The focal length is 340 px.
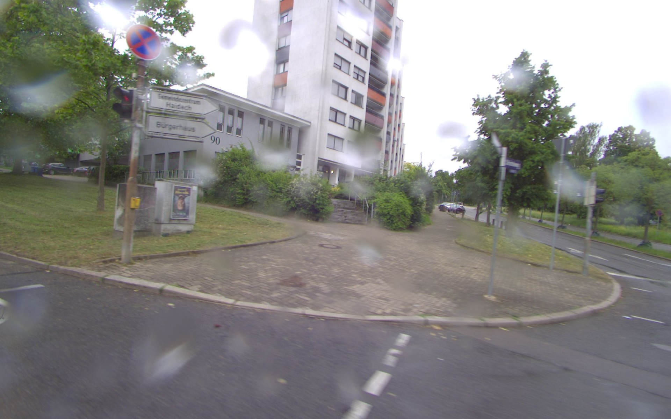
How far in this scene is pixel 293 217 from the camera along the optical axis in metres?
19.5

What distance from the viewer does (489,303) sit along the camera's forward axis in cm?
672

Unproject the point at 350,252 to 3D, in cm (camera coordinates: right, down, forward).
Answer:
(40, 99, 1059)

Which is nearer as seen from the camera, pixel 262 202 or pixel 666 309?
pixel 666 309

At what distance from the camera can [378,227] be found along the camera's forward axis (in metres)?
19.6

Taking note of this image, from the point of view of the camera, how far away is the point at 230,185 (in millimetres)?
22261

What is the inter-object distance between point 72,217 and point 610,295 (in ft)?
51.5

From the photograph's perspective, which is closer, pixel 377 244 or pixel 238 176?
pixel 377 244

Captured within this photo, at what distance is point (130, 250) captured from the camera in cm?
633

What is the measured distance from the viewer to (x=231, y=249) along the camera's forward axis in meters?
8.93

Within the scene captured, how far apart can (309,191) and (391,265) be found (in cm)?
1017

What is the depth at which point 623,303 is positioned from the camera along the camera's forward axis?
847 centimetres

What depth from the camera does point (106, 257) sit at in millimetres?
6369

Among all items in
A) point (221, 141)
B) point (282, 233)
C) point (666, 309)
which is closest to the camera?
point (666, 309)

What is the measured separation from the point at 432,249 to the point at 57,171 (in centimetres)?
5445

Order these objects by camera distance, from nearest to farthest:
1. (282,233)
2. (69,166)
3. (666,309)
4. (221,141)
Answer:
(666,309) → (282,233) → (221,141) → (69,166)

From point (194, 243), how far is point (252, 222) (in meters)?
5.27

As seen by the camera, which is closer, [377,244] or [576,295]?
[576,295]

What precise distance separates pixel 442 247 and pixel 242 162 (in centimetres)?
1406

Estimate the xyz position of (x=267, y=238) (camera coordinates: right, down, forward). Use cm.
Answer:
(-215, 59, 1070)

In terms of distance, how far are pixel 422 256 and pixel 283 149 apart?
23.6 metres

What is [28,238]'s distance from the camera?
732 centimetres

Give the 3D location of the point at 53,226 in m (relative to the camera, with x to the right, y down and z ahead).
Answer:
(-7.56, 0.19, 9.20)
